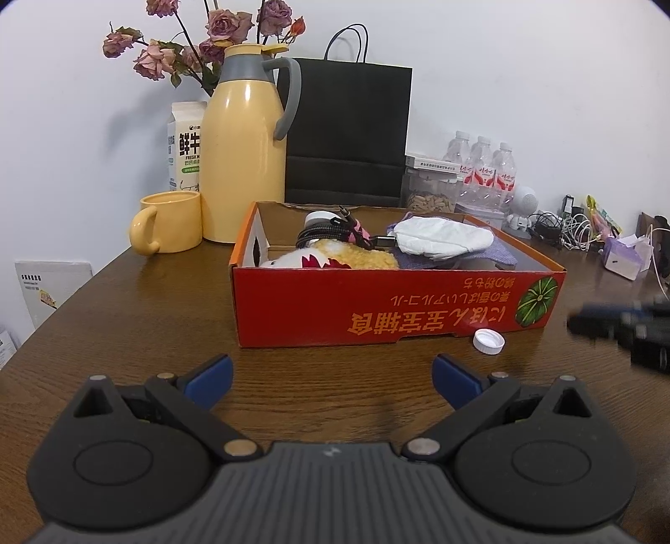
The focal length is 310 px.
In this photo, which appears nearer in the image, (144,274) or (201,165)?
(144,274)

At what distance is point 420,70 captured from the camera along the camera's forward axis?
581 millimetres

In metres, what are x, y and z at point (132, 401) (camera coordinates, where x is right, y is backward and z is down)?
(-0.063, -0.078, 0.038)

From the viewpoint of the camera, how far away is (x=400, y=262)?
1.073 feet

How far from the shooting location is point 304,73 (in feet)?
1.624

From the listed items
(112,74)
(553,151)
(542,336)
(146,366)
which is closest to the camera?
(146,366)

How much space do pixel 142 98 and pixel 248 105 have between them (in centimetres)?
42.1

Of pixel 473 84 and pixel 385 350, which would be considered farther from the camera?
pixel 473 84

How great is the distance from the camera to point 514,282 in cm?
25.4

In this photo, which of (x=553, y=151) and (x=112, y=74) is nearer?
(x=112, y=74)

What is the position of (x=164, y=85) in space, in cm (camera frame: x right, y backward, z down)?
(-39.5, -54.9, -45.5)

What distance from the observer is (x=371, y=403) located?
19.9 centimetres

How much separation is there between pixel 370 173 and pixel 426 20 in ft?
1.425

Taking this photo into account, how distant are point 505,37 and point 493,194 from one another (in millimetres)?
444

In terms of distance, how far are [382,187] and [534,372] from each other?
0.447m

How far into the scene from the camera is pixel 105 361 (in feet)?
0.658

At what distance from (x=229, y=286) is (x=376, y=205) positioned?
0.358m

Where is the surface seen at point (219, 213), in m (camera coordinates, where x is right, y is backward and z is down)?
(-0.169, -0.437, -0.099)

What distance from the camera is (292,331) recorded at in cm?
23.8

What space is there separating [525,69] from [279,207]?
752mm

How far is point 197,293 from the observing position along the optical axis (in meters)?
0.319

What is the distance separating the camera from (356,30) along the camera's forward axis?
533 mm

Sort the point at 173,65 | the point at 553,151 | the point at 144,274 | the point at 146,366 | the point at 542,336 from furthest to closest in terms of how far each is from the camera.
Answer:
1. the point at 553,151
2. the point at 173,65
3. the point at 144,274
4. the point at 542,336
5. the point at 146,366
